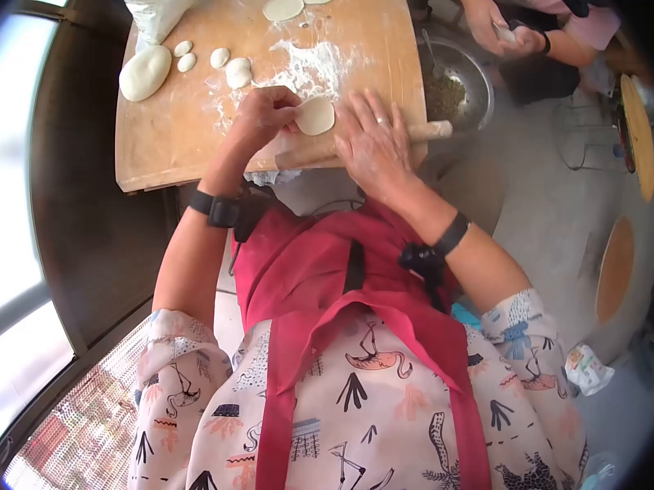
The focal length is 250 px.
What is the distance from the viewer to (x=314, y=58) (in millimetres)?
322

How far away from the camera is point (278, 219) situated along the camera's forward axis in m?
0.497

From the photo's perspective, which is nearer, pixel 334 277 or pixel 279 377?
pixel 279 377

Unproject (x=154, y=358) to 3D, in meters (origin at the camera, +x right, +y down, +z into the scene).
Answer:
(-0.163, 0.109, 0.180)

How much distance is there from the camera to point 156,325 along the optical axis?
0.712ft

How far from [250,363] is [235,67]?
42.6cm

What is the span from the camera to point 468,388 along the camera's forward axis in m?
0.158

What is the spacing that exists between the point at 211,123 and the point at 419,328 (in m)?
0.422

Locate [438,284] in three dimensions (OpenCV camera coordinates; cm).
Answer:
(16.5, 5.7, 34.3)

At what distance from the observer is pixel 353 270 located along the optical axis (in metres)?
0.355

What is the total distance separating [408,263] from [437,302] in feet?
0.329

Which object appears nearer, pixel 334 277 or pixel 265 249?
pixel 334 277

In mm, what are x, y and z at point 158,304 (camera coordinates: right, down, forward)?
(-195, 69, 239)

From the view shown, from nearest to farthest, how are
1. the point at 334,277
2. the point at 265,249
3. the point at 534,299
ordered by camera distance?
the point at 534,299
the point at 334,277
the point at 265,249

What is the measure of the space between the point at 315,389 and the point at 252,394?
0.053 m

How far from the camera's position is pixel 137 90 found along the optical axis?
30.1 centimetres

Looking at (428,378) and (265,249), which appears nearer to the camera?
(428,378)

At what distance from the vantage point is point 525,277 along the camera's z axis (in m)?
0.251

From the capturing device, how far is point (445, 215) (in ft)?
0.914

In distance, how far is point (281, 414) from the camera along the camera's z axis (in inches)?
5.90

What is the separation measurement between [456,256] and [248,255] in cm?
34.1

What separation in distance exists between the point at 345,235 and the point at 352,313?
0.730ft

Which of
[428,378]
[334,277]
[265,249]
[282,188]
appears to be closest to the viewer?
[428,378]
